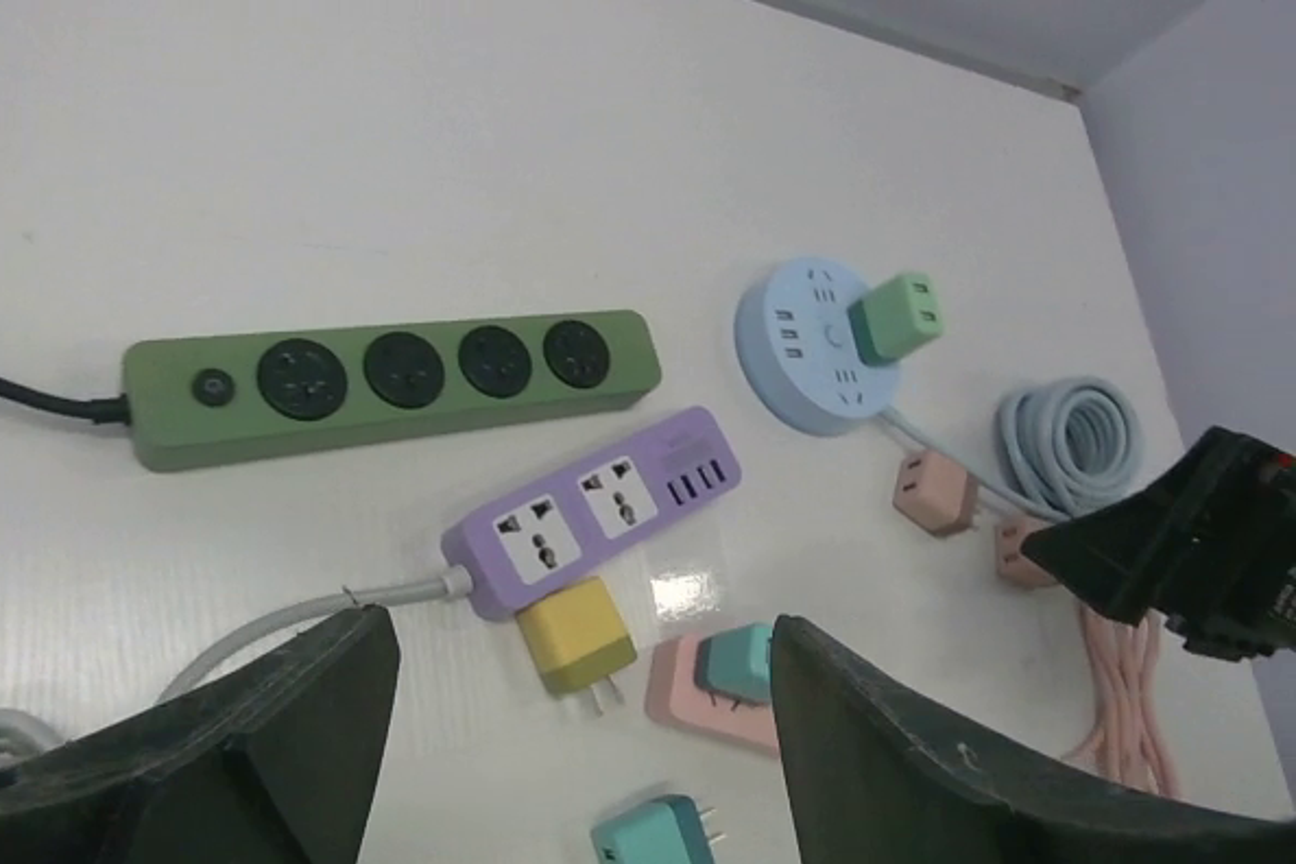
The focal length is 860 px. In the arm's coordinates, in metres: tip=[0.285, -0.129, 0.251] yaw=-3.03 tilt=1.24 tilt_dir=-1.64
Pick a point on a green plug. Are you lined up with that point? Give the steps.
Green plug: pixel (895, 317)
Spot straight below the gripper: (326, 724)
Offset right in the image ≈ 0.284 m
Offset up in the image ≈ 0.243 m
Image right, in the arm's axes = (cos(yaw), sin(yaw)) = (cos(-3.03), sin(-3.03)) = (-0.994, -0.111)
Image up, in the arm's axes = (-sin(yaw), cos(yaw)) = (0.111, -0.994)
Move = offset right · image right + offset up · image up = 0.284 · (-0.994, -0.111) + 0.243 · (0.111, -0.994) = (-0.255, -0.273) m
New position = tip + move = (0.285, -0.129) + (-0.255, -0.273) = (0.030, -0.402) m
Length of the move = √((-0.255)² + (-0.273)²) = 0.374 m
Lined up (within 0.02 m)? 0.374 ≥ 0.02, so no
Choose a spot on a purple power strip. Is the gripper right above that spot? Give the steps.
Purple power strip: pixel (542, 535)
Spot straight below the gripper: (326, 724)
Offset right in the image ≈ 0.081 m
Offset up in the image ≈ 0.087 m
Image right, in the arm's axes = (cos(yaw), sin(yaw)) = (cos(-3.03), sin(-3.03)) = (-0.994, -0.111)
Image up, in the arm's axes = (-sin(yaw), cos(yaw)) = (0.111, -0.994)
Move = offset right · image right + offset up · image up = 0.081 · (-0.994, -0.111) + 0.087 · (0.111, -0.994) = (-0.071, -0.095) m
New position = tip + move = (0.285, -0.129) + (-0.071, -0.095) = (0.214, -0.224) m
Length of the move = √((-0.071)² + (-0.095)²) = 0.119 m
Lined up (within 0.02 m)? 0.119 ≥ 0.02, so no
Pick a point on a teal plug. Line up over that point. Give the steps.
Teal plug: pixel (732, 660)
Spot straight below the gripper: (326, 724)
Offset right in the image ≈ 0.164 m
Offset up in the image ≈ 0.033 m
Image right, in the arm's axes = (cos(yaw), sin(yaw)) = (cos(-3.03), sin(-3.03)) = (-0.994, -0.111)
Image up, in the arm's axes = (-sin(yaw), cos(yaw)) = (0.111, -0.994)
Move = offset right · image right + offset up · image up = 0.164 · (-0.994, -0.111) + 0.033 · (0.111, -0.994) = (-0.159, -0.051) m
New position = tip + move = (0.285, -0.129) + (-0.159, -0.051) = (0.126, -0.180) m
Length of the move = √((-0.159)² + (-0.051)²) = 0.167 m
Already lined up (within 0.02 m)? 0.167 ≥ 0.02, so no
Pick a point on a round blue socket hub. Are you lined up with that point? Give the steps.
Round blue socket hub: pixel (799, 354)
Spot straight below the gripper: (326, 724)
Offset right in the image ≈ 0.239 m
Offset up in the image ≈ 0.223 m
Image right, in the arm's axes = (cos(yaw), sin(yaw)) = (cos(-3.03), sin(-3.03)) = (-0.994, -0.111)
Image up, in the arm's axes = (-sin(yaw), cos(yaw)) = (0.111, -0.994)
Move = offset right · image right + offset up · image up = 0.239 · (-0.994, -0.111) + 0.223 · (0.111, -0.994) = (-0.213, -0.248) m
New position = tip + move = (0.285, -0.129) + (-0.213, -0.248) = (0.072, -0.377) m
Length of the move = √((-0.213)² + (-0.248)²) = 0.327 m
Lined up (within 0.02 m)? 0.327 ≥ 0.02, so no
